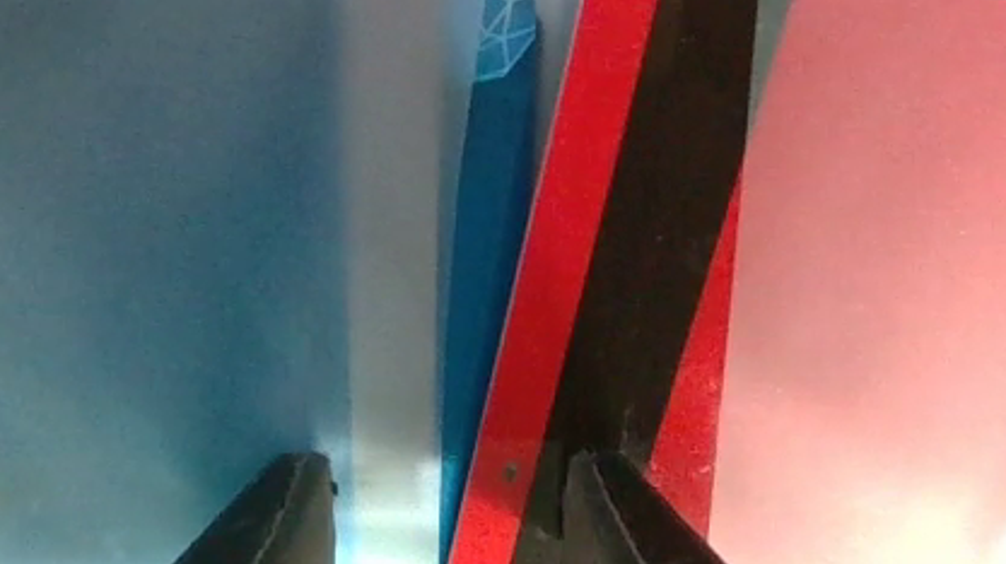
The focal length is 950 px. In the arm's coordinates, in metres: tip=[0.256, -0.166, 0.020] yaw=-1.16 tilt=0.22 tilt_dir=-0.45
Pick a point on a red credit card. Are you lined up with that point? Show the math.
Red credit card: at (613, 333)
Spot straight below the gripper: (443, 507)
Offset right in the picture ≈ 0.016 m
Offset up in the picture ≈ 0.019 m
Picture right, in the arm's axes = (cos(yaw), sin(yaw)) = (cos(-1.16), sin(-1.16)) = (0.399, -0.917)
Picture up, in the arm's axes = (-sin(yaw), cos(yaw)) = (0.917, 0.399)
Move = offset right · picture right + offset up · picture up = 0.016 · (0.399, -0.917) + 0.019 · (0.917, 0.399) = (0.024, -0.007) m
New position = tip + move = (0.256, -0.166) + (0.024, -0.007) = (0.280, -0.173) m
Length of the move = √(0.024² + (-0.007)²) = 0.025 m
Lined up (within 0.02 m)? 0.025 ≥ 0.02, so no
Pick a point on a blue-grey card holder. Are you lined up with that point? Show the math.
Blue-grey card holder: at (83, 153)
Spot straight below the gripper: (443, 507)
Offset right in the picture ≈ -0.032 m
Offset up in the picture ≈ 0.038 m
Picture right, in the arm's axes = (cos(yaw), sin(yaw)) = (cos(-1.16), sin(-1.16)) = (0.399, -0.917)
Picture up, in the arm's axes = (-sin(yaw), cos(yaw)) = (0.917, 0.399)
Move = offset right · picture right + offset up · picture up = -0.032 · (0.399, -0.917) + 0.038 · (0.917, 0.399) = (0.022, 0.045) m
New position = tip + move = (0.256, -0.166) + (0.022, 0.045) = (0.278, -0.121) m
Length of the move = √(0.022² + 0.045²) = 0.050 m
Lined up (within 0.02 m)? 0.050 ≥ 0.02, so no
